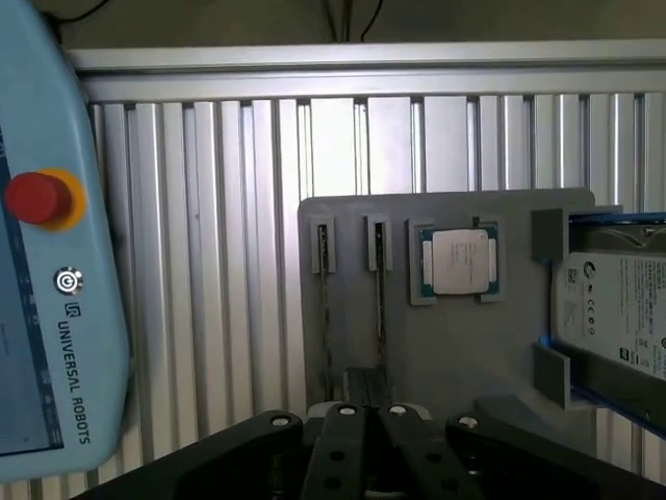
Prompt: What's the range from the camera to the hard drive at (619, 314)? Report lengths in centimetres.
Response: 21.7

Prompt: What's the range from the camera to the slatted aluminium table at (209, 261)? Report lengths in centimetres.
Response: 28.8

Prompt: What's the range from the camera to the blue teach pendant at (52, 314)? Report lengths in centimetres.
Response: 24.8

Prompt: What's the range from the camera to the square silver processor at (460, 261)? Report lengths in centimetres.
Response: 27.1

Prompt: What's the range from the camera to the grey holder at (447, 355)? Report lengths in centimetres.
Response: 28.6

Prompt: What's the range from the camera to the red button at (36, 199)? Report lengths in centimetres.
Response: 22.1

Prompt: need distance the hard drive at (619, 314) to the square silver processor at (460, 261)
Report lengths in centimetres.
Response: 9.2

